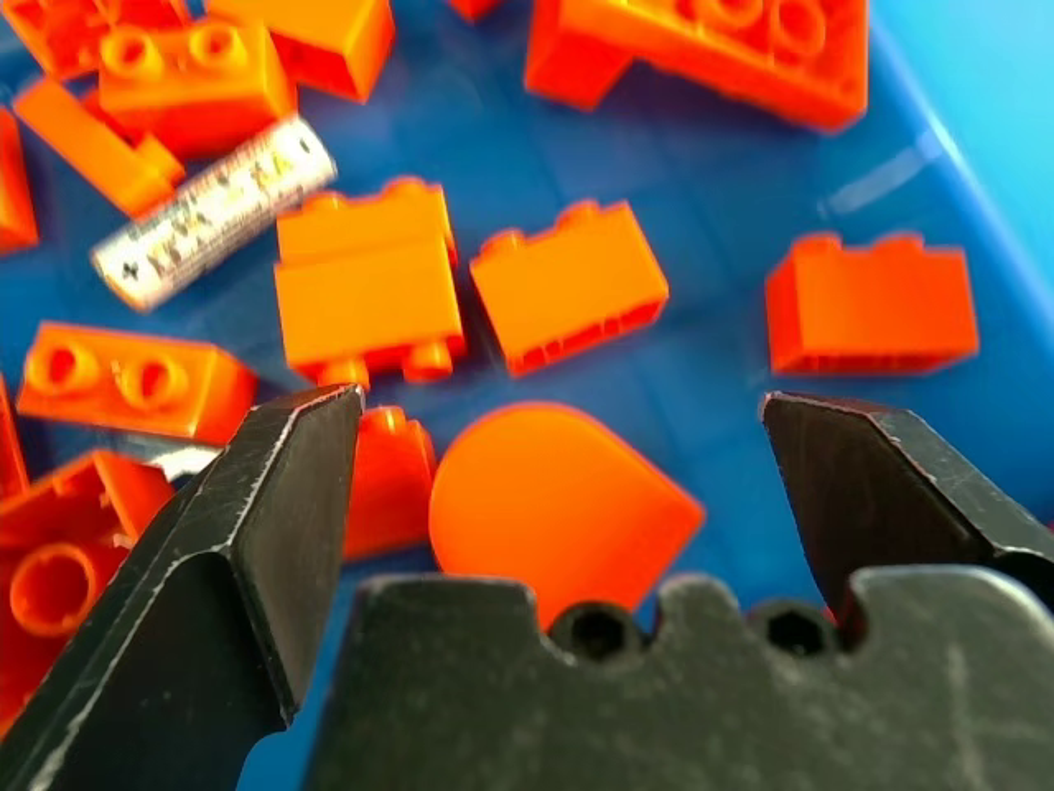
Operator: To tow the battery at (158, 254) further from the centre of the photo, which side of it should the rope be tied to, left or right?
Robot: left
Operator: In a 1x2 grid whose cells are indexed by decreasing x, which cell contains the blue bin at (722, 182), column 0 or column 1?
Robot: column 0
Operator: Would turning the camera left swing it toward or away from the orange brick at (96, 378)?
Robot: toward
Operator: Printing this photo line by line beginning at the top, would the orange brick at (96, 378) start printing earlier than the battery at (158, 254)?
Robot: no
